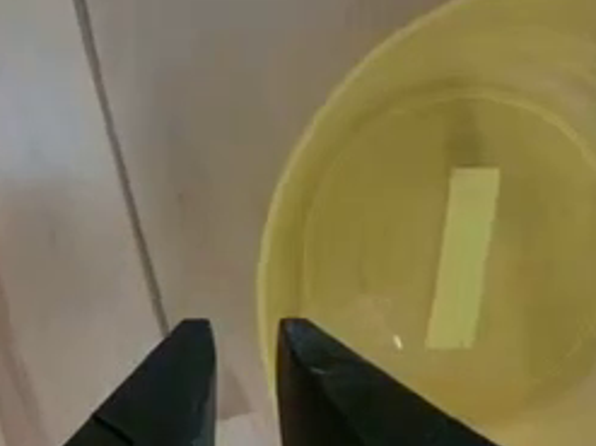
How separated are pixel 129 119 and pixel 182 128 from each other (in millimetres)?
13

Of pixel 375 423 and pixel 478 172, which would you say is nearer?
pixel 375 423

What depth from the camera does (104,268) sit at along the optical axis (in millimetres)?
182

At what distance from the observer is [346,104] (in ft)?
0.63

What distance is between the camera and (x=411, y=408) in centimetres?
8.0

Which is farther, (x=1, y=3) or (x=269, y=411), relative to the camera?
(x=269, y=411)

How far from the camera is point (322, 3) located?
0.614ft

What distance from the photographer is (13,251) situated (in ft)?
0.58

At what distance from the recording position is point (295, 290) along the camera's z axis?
0.633ft

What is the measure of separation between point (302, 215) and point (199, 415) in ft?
0.39

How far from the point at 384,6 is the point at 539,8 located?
3.8 centimetres

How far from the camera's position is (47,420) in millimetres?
183

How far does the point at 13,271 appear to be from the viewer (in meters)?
0.18

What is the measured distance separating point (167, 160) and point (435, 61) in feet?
0.22

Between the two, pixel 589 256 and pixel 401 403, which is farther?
pixel 589 256

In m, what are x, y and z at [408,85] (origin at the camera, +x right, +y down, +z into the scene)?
(0.025, -0.033, 0.194)

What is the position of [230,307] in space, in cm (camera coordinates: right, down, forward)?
(-1.7, 2.0, 19.0)

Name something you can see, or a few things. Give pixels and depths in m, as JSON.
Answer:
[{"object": "yellow bowl", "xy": [553, 232], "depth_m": 0.205}]
